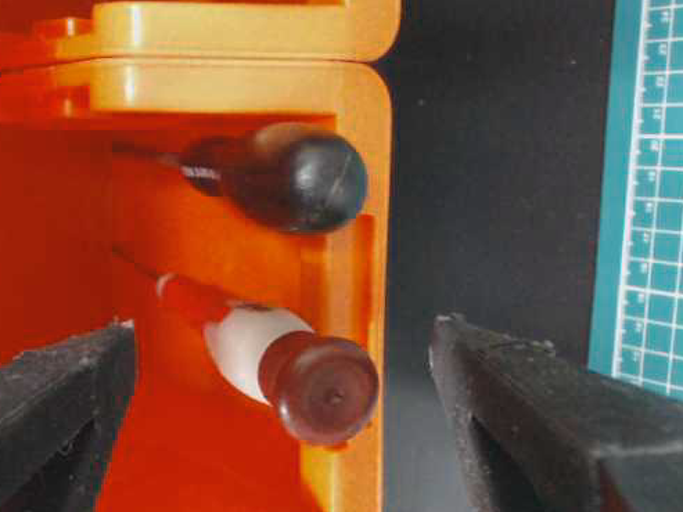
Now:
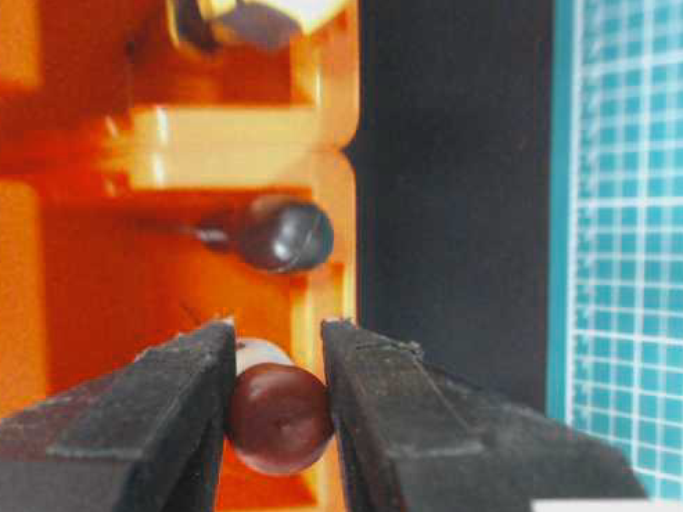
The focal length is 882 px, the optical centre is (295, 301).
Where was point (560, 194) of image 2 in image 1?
[619, 124]
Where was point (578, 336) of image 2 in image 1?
[632, 295]
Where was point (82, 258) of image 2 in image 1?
[42, 187]
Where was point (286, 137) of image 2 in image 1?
[303, 44]
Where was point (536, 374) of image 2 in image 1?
[576, 335]
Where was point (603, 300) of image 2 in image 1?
[664, 256]
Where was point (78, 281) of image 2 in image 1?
[37, 215]
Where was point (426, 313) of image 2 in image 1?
[445, 257]
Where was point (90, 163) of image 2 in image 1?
[40, 73]
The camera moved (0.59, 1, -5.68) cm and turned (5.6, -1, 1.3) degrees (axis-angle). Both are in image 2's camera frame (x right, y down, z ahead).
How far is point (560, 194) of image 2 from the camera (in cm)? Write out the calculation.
Same point in image 1: (619, 124)
Lens distortion: small
Corrected for the turn = (619, 124) rotated by (-5.6, 1, -1.3) degrees = (628, 204)
Disparity in x = 628 - 560 = 68 px
Pixels from centre = 628 - 295 = 333 px
Depth = (focal length * move right - pixels from centre * move ahead) / disparity = (882 * 0.59 - 333 * (-5.68)) / 68 = (520.38 - (-1891.44)) / 68 = 2411.82 / 68 = 35.5 cm
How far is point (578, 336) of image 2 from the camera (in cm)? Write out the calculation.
Same point in image 1: (632, 295)
Lens distortion: small
Corrected for the turn = (632, 295) rotated by (-5.6, 1, -1.3) degrees = (652, 374)
Disparity in x = 652 - 578 = 74 px
Pixels from centre = 652 - 295 = 357 px
Depth = (focal length * move right - pixels from centre * move ahead) / disparity = (882 * 0.59 - 357 * (-5.68)) / 74 = (520.38 - (-2027.76)) / 74 = 2548.14 / 74 = 34.4 cm
